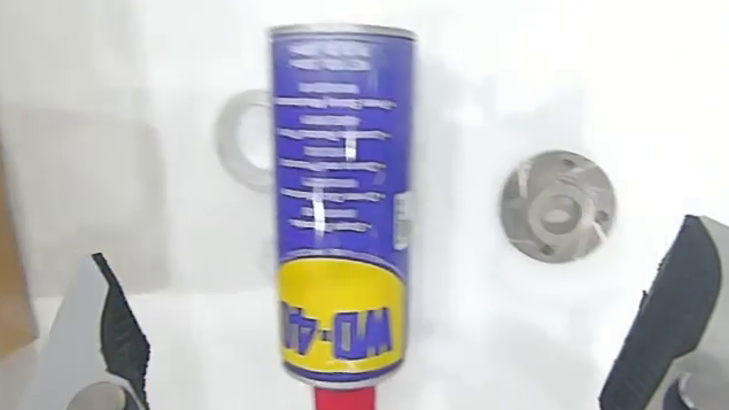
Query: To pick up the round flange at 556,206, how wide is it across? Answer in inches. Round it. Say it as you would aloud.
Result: Two inches.
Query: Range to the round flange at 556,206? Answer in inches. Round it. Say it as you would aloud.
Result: Eleven inches.
